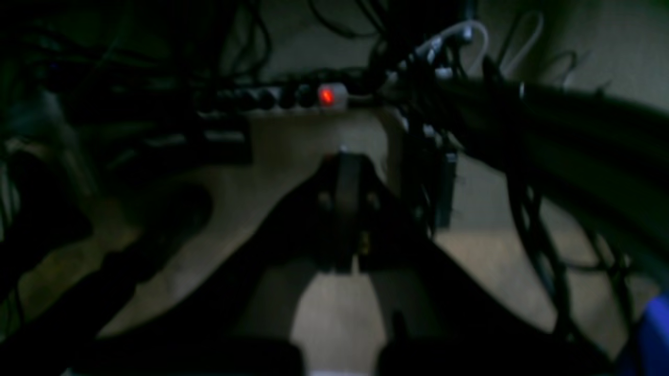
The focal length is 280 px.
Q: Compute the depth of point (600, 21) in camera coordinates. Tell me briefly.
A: By my estimate, point (600, 21) is 9.1 in from the camera.
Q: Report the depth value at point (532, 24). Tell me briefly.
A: Point (532, 24) lies at roughly 9.2 in from the camera.
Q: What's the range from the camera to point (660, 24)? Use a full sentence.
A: Relative to the camera, point (660, 24) sits at a depth of 9.0 in.
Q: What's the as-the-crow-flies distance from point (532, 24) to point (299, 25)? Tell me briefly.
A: The straight-line distance between point (532, 24) and point (299, 25) is 7.7 in.
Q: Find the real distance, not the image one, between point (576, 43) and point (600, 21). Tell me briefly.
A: Point (576, 43) and point (600, 21) sit about 0.9 in from each other.
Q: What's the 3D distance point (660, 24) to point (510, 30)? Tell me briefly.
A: The estimated distance from point (510, 30) to point (660, 24) is 4.9 in.
